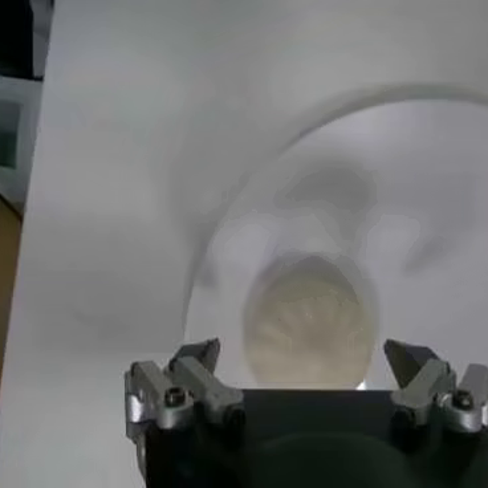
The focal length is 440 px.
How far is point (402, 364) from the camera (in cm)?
20.1
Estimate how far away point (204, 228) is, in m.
0.29
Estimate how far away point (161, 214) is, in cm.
29.4
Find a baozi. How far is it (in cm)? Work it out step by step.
Location: (308, 321)
Edges: (244, 330), (373, 330)
Apparent size = 373 - 244 = 129 px
Physical size ≈ 8.5 cm
Depth = focal length × physical size / apparent size = 440 × 8.5 / 129 = 29.0 cm
